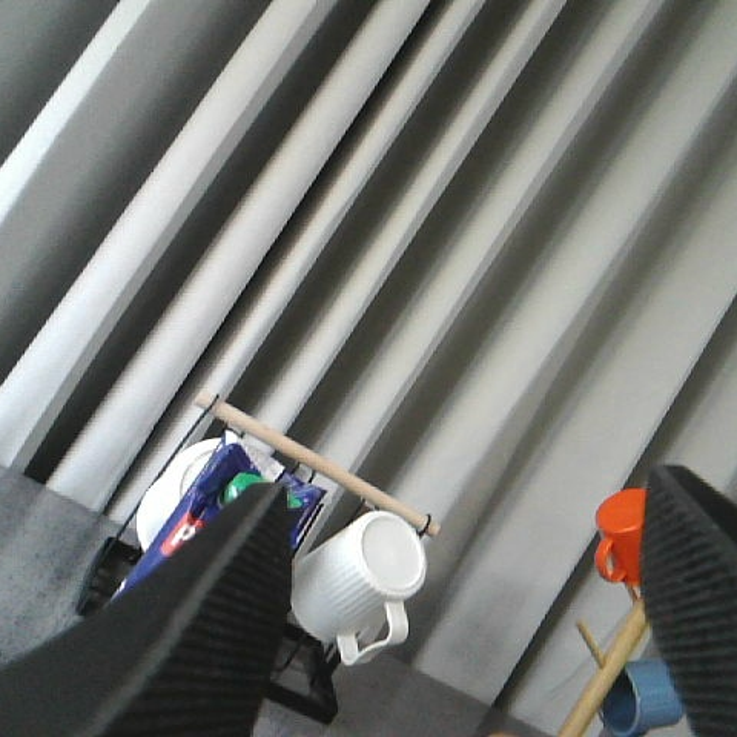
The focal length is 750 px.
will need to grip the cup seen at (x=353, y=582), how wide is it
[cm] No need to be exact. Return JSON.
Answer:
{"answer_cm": 12}
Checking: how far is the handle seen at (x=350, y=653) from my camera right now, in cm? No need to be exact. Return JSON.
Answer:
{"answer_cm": 62}
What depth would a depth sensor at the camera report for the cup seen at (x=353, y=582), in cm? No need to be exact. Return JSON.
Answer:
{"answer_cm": 59}
